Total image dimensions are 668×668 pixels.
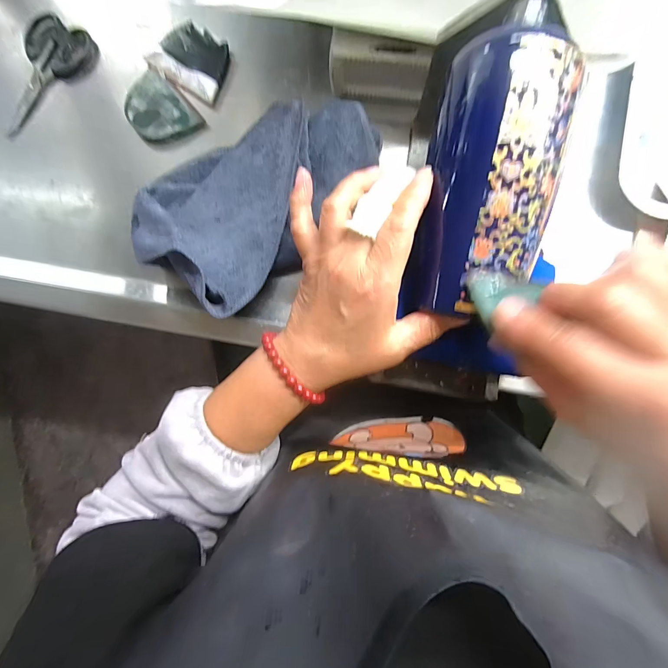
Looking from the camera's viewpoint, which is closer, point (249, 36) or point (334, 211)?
point (334, 211)

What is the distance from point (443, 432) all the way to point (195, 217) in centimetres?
29.7

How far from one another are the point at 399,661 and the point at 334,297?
0.567ft

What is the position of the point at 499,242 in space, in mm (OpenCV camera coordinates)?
(97, -54, 203)

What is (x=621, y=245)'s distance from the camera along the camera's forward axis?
0.330m

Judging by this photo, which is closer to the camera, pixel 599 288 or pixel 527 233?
pixel 599 288

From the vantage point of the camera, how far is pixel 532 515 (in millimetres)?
193

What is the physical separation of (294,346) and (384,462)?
0.321 feet

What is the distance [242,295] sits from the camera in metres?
0.303

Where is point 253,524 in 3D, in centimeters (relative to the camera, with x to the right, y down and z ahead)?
(-4.5, 10.6, 19.2)

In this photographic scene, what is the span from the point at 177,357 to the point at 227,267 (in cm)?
77.8

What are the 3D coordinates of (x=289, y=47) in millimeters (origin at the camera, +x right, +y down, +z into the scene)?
(-46, -292, 353)

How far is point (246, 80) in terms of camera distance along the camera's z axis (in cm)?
35.8

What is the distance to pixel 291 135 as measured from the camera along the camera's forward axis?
28.5cm

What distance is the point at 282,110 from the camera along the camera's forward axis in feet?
0.963

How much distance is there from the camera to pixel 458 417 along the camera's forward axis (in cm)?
34.5

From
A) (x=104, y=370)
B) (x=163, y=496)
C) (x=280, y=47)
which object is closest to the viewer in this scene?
(x=163, y=496)

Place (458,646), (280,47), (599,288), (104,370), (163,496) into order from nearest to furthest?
(458,646) < (599,288) < (163,496) < (280,47) < (104,370)

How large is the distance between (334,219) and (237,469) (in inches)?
7.56

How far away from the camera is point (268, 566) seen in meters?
0.165

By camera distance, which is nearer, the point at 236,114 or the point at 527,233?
the point at 527,233

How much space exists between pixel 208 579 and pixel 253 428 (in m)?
0.095

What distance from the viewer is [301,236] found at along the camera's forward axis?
0.240 metres
